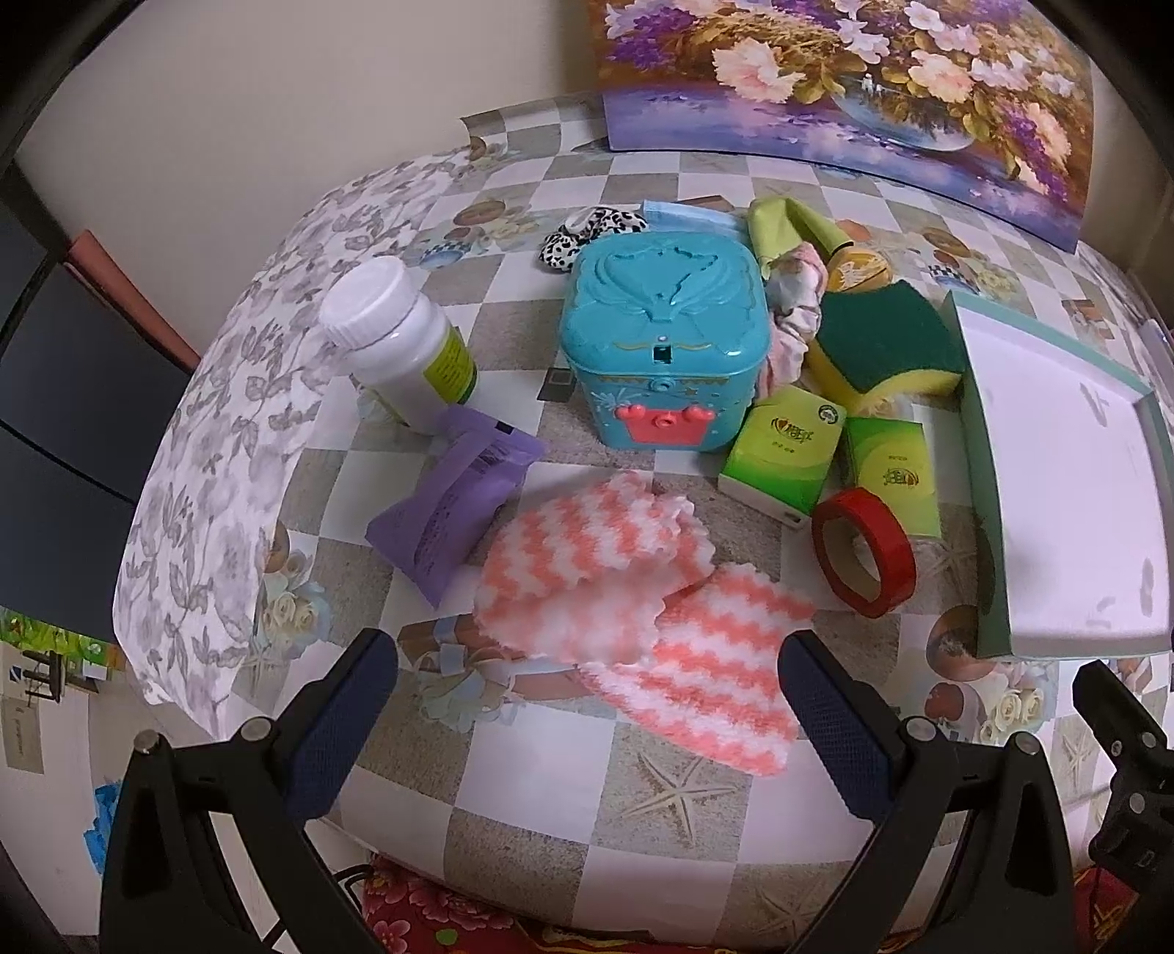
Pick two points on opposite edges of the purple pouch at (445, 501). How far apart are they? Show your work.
Real size ≈ 9.2 cm
Edge pixels: (399, 569), (501, 422)
Apparent size = √((501 - 399)² + (569 - 422)²) = 179 px
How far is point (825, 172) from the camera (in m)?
0.31
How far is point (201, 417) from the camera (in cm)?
34.9
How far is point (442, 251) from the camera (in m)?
0.34
